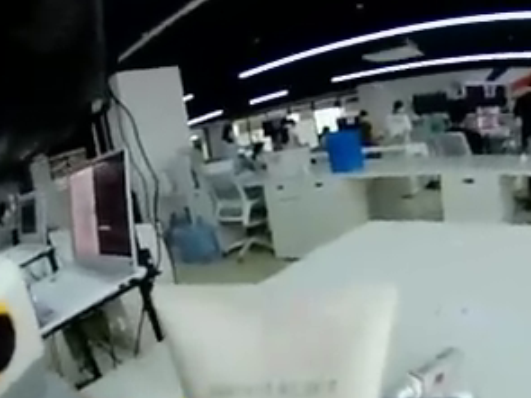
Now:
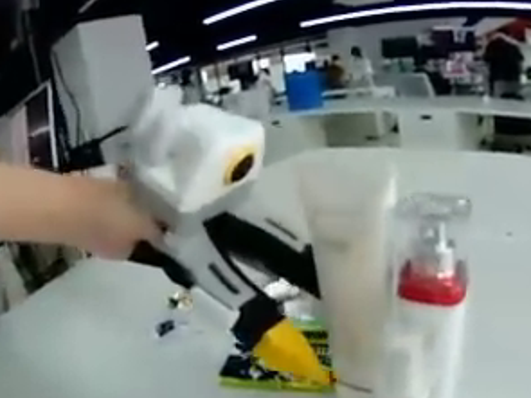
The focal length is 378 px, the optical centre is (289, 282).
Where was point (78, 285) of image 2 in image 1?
[163, 371]
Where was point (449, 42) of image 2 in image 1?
[479, 97]
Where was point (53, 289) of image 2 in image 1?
[129, 372]
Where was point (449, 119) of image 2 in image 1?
[491, 183]
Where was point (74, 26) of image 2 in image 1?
[114, 74]
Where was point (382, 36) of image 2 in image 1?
[413, 92]
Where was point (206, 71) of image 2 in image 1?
[237, 124]
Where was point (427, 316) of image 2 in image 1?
out of view
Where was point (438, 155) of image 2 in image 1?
[499, 232]
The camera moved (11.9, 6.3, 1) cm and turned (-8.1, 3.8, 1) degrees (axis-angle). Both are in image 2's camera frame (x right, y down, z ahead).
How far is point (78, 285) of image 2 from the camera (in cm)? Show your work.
In image 1: (163, 371)
Lens distortion: too large to triangulate
Estimated depth ≈ 58.4 cm
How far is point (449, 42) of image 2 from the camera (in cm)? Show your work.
In image 1: (479, 97)
Lens distortion: too large to triangulate
Estimated depth ≈ 383.4 cm
